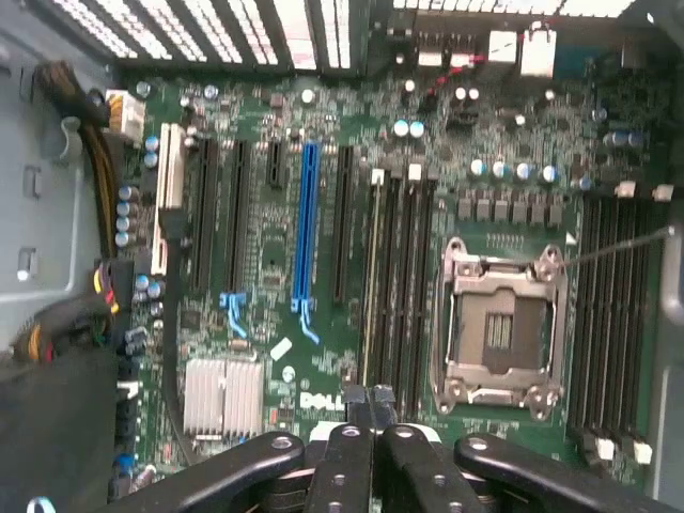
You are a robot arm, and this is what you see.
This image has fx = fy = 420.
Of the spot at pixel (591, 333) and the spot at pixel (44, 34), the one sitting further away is the spot at pixel (591, 333).
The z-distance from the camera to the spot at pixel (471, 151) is 25 cm.
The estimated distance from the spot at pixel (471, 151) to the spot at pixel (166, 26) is 18 cm.
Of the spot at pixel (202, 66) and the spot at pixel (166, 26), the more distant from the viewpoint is the spot at pixel (202, 66).
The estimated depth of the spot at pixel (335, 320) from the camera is 25 cm.
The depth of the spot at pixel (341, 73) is 25 cm.
